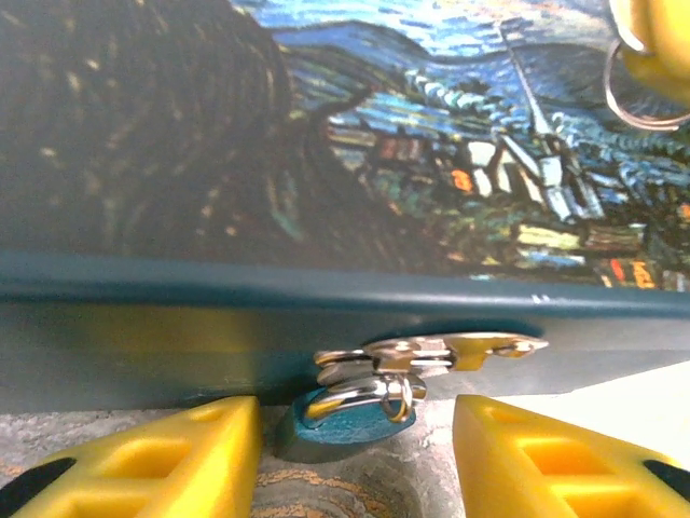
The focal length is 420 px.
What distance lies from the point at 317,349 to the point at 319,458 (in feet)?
0.15

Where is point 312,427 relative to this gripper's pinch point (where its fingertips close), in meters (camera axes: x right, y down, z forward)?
(-0.008, -0.004, -0.014)

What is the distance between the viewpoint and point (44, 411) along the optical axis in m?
0.09

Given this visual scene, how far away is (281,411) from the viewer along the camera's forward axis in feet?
0.33

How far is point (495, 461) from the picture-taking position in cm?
6.7

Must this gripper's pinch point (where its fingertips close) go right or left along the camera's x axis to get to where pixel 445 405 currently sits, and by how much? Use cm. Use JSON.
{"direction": "right", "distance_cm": 2.5}

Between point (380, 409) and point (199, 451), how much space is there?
0.03 metres

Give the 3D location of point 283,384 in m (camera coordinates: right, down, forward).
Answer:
(-0.013, 0.024, 0.081)

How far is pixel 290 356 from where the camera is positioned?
0.06 meters

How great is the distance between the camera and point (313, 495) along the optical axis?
0.10m

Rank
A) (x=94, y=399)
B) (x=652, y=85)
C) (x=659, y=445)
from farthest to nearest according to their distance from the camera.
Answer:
(x=659, y=445) > (x=94, y=399) > (x=652, y=85)

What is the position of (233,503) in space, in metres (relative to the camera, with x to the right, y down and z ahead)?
(-0.021, 0.043, 0.075)

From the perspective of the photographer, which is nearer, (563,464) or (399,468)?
(563,464)

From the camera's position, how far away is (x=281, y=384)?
0.08 meters

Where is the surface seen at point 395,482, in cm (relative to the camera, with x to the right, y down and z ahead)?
(1.1, 5.4, 10.2)

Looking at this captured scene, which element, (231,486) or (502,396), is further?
(502,396)

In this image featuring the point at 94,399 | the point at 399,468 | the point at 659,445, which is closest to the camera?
the point at 94,399

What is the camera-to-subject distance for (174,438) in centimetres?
7.1

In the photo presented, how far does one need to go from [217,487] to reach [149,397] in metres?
0.03

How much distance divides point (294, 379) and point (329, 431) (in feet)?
0.04

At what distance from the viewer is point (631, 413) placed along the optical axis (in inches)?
5.18

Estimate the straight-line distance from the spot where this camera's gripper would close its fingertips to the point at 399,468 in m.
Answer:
0.02

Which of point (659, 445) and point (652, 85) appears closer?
point (652, 85)

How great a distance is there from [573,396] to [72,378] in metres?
0.13

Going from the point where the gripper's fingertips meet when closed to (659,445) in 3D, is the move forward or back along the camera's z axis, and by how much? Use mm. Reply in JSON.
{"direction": "forward", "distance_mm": 37}

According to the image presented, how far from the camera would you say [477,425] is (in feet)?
0.25

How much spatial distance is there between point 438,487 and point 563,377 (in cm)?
4.1
